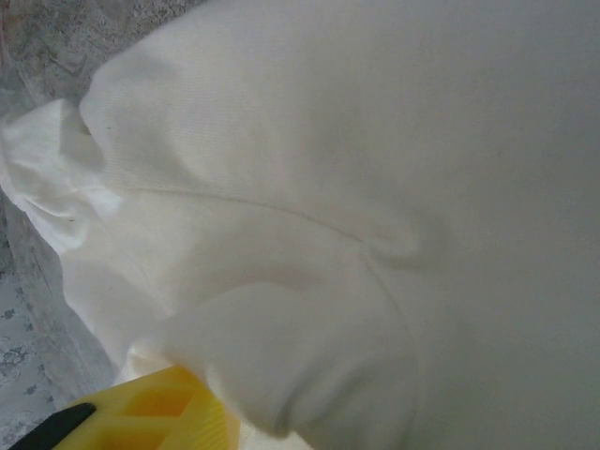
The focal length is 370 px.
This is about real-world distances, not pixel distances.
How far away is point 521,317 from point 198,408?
0.06m

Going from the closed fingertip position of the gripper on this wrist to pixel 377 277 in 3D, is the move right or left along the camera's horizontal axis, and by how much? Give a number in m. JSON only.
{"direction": "right", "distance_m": 0.017}

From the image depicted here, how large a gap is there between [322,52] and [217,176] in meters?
0.04

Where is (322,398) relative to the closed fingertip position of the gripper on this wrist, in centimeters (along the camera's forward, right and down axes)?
(-0.9, 0.4, 0.5)

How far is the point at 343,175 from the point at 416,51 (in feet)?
0.11

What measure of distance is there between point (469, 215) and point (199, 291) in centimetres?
8.2

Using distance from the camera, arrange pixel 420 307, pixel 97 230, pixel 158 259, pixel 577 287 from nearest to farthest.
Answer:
1. pixel 577 287
2. pixel 420 307
3. pixel 158 259
4. pixel 97 230

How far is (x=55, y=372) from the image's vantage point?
0.40 meters

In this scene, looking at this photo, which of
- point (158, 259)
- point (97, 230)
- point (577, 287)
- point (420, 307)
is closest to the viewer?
point (577, 287)

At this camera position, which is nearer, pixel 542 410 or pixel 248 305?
pixel 542 410

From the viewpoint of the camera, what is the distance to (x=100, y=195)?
0.414 feet

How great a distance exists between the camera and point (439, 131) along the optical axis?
71mm

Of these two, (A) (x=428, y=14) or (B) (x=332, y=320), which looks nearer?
(A) (x=428, y=14)

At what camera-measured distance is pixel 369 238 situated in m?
0.09

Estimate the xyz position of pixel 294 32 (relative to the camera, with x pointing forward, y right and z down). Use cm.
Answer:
(8.9, -0.2, -4.7)

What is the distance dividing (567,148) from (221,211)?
0.269ft

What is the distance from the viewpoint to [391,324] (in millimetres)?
84

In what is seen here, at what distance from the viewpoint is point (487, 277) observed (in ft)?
0.24

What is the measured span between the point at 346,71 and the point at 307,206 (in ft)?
0.11

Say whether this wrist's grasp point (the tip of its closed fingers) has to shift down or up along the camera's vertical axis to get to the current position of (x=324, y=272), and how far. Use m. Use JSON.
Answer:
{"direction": "up", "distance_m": 0.023}

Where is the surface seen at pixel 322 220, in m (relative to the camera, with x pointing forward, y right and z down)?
(0.098, 0.006, -0.001)

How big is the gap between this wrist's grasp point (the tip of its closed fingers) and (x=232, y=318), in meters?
0.02

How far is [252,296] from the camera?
0.10 meters

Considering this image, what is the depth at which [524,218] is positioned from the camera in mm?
64

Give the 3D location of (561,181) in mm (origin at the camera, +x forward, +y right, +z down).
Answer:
(59, 42, -7)

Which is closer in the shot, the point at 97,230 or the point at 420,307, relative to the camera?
the point at 420,307

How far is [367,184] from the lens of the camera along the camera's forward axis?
88 mm
